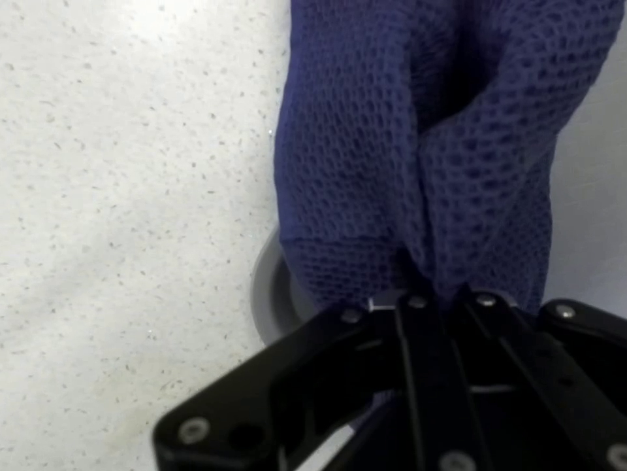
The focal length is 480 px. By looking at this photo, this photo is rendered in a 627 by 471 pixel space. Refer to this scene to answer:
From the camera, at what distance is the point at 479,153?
0.130 metres

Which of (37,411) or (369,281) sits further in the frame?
(37,411)

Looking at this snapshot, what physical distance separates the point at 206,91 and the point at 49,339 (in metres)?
0.162

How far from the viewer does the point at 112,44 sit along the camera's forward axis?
0.224 meters

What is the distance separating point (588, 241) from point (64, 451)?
0.329m

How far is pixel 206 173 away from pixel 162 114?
0.035 m

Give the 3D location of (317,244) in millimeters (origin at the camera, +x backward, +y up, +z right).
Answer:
(-168, -3, 1)

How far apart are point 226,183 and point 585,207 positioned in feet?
0.634

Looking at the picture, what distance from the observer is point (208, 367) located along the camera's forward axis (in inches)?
11.05

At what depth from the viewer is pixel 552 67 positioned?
12.6 centimetres

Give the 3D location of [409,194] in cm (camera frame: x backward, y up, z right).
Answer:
(-14.0, 1.2, 2.9)

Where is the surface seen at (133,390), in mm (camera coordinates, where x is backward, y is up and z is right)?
(-284, -90, -104)

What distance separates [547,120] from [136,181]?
192 millimetres

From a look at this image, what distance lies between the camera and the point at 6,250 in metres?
0.255

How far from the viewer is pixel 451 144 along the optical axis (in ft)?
0.432

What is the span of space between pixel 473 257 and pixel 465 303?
0.057 feet

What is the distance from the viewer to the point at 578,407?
0.079 metres

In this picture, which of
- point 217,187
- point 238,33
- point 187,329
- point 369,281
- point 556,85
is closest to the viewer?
point 556,85

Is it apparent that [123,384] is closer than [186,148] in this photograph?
No

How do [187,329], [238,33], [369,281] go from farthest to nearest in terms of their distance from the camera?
1. [187,329]
2. [238,33]
3. [369,281]

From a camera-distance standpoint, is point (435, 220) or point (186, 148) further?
point (186, 148)

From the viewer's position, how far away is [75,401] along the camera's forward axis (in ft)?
0.934

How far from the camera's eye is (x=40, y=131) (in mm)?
236
